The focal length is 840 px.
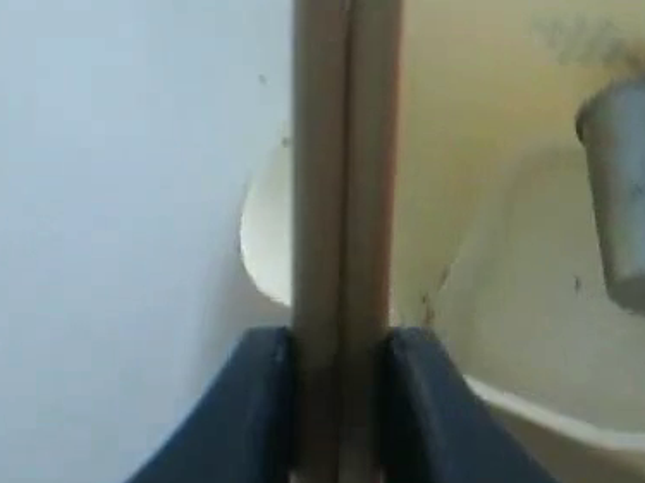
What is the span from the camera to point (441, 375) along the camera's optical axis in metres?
0.102

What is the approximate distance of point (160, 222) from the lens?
0.365 metres

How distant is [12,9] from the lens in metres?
0.303

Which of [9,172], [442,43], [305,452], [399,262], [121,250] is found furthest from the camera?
[399,262]

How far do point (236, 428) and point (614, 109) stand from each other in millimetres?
324

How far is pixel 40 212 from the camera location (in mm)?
328

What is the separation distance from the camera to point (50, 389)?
34.8cm

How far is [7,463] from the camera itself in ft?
1.127

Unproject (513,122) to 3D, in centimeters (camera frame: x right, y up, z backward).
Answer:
(10.5, 6.5, -45.9)

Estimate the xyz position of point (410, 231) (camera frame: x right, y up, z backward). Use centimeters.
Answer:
(4.7, 0.6, -45.8)

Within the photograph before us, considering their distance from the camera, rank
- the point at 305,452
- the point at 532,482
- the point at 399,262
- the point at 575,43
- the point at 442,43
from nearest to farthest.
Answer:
the point at 532,482
the point at 305,452
the point at 575,43
the point at 442,43
the point at 399,262

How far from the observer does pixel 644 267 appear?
35.4cm

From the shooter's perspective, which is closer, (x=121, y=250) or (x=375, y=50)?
(x=375, y=50)

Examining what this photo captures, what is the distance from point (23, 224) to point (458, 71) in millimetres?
229

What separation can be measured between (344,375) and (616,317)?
32.6 centimetres

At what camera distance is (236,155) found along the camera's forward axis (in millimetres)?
384

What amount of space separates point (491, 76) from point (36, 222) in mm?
236

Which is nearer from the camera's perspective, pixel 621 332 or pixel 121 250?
pixel 121 250

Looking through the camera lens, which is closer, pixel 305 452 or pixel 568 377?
pixel 305 452

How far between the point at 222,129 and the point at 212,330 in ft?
0.305

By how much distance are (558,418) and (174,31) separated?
0.214 m

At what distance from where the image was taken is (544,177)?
18.28 inches

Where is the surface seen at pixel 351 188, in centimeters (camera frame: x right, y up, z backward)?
(0.3, 0.6, -10.0)
